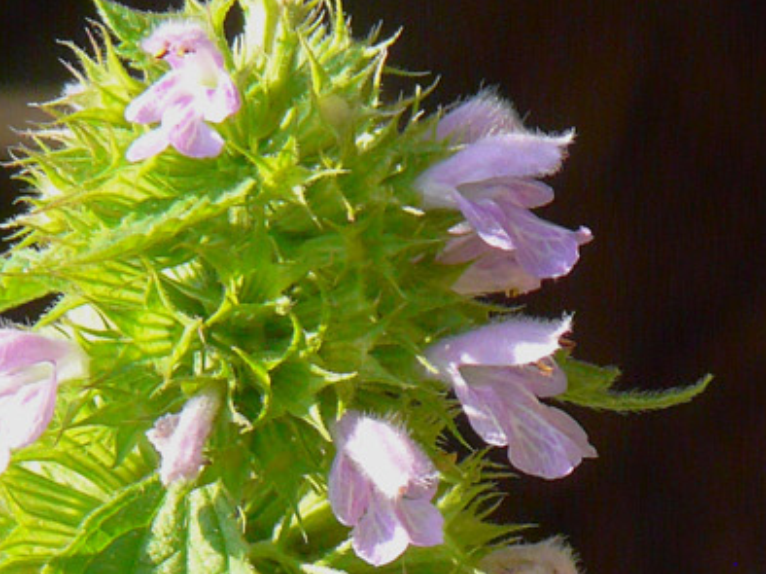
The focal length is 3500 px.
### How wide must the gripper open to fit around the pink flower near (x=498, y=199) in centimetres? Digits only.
0.8

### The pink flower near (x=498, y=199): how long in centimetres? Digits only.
1.3

